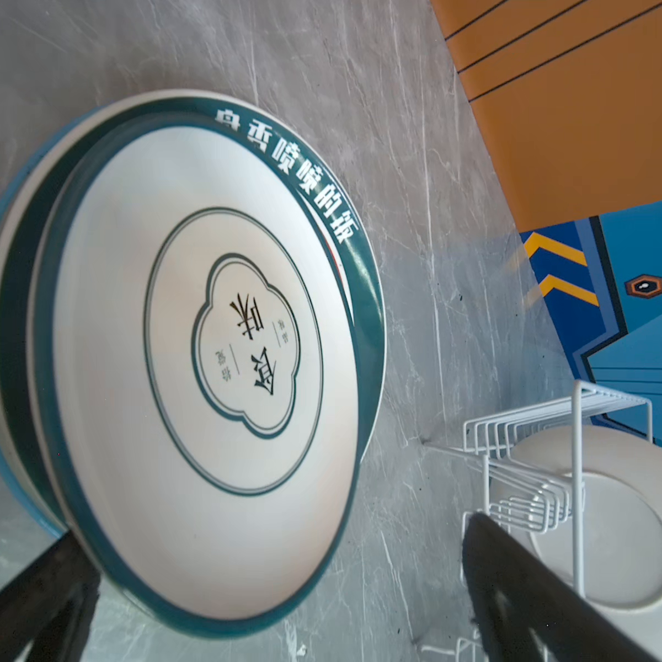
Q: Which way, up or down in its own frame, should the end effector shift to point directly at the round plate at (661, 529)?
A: Move the gripper down.
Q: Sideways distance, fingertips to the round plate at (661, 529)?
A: 30.0 centimeters to the right, roughly.
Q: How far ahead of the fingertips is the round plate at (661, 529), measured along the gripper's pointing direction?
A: The round plate at (661, 529): 13.0 centimeters.
